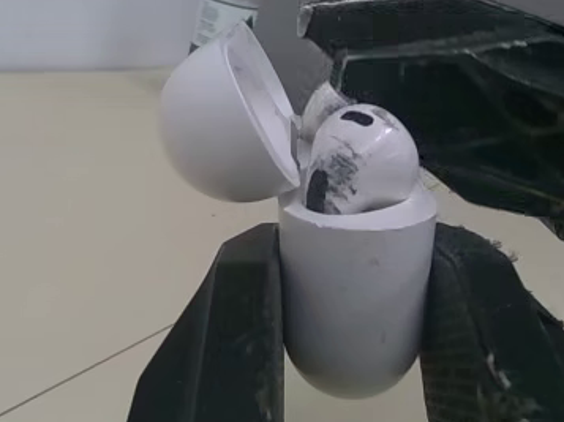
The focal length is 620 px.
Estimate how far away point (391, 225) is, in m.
0.07
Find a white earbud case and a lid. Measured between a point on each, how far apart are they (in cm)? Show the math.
White earbud case: at (356, 288), depth ≈ 7.4 cm
Lid: at (221, 120), depth ≈ 7.3 cm
Difference across the image ≈ 2.5 cm
Depth difference = 7.4 − 7.3 = 0.1 cm
Distance = √(difference across the image² + depth difference²) = √(2.5² + 0.1²) = 2.5 cm
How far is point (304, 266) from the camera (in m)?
0.08
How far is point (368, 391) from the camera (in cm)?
8.3
